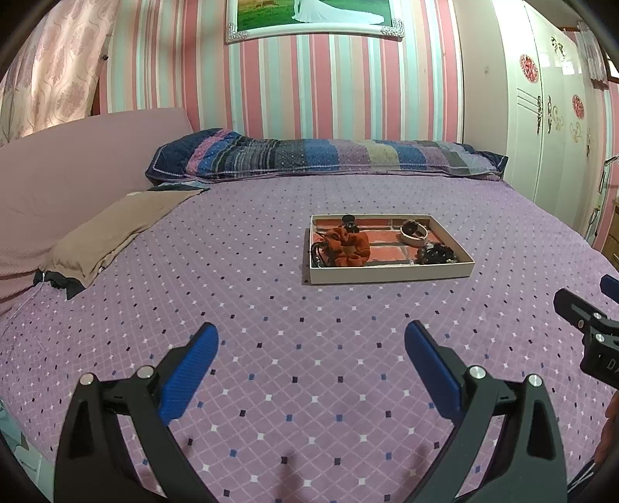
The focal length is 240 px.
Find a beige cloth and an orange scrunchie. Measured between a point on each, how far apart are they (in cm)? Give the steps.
Beige cloth: pixel (127, 213), depth ≈ 71.6 cm
Orange scrunchie: pixel (349, 247), depth ≈ 45.4 cm
Gap in the image plane ≈ 79.2 cm
Depth gap = 71.6 − 45.4 = 26.2 cm
Straight-line distance = √(gap in the image plane² + depth gap²) = √(79.2² + 26.2²) = 83.4 cm
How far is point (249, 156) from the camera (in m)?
1.182
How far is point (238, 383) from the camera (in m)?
0.250
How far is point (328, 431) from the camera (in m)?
0.197
